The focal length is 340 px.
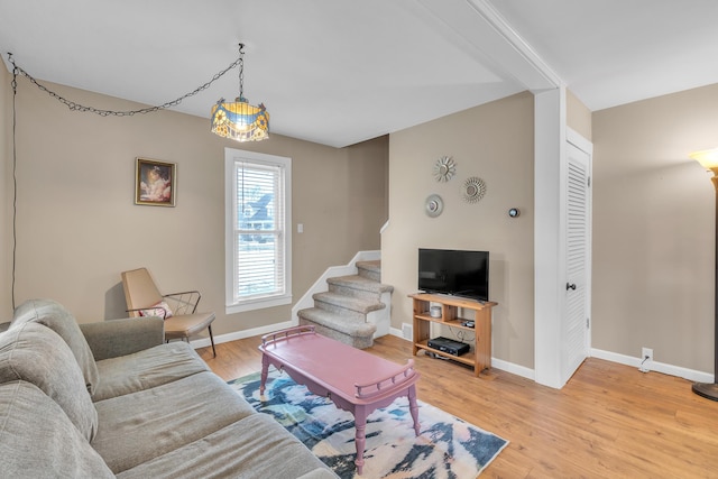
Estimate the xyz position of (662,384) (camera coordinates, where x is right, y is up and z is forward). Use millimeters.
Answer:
(2504, -1194, 2805)

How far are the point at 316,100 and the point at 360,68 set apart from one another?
74 cm

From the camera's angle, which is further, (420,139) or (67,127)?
(420,139)

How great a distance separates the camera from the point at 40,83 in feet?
9.16

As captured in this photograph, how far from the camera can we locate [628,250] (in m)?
3.17

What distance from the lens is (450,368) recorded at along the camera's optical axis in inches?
124

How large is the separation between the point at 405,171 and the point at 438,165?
46 centimetres

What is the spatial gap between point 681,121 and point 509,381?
8.74ft

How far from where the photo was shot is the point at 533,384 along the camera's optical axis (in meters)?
2.86

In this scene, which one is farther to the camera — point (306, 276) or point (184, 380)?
point (306, 276)

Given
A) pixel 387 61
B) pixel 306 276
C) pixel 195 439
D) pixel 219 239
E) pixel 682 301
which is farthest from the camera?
pixel 306 276

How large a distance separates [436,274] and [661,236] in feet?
6.47

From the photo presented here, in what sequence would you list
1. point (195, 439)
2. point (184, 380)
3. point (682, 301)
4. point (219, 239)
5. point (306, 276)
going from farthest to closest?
1. point (306, 276)
2. point (219, 239)
3. point (682, 301)
4. point (184, 380)
5. point (195, 439)

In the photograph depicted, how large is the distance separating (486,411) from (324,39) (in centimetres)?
275

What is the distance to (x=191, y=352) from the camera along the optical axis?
7.76 feet

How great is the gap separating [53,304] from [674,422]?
401cm

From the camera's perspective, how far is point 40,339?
57.1 inches

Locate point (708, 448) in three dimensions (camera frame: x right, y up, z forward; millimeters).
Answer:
(2064, -1233, 2008)

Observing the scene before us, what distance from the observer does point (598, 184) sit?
131 inches

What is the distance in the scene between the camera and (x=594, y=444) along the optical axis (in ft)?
6.71

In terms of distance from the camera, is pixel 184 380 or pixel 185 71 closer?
pixel 184 380

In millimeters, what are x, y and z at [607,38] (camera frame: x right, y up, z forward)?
(1561, 1261, 2135)

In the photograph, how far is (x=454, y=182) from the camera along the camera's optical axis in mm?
3492
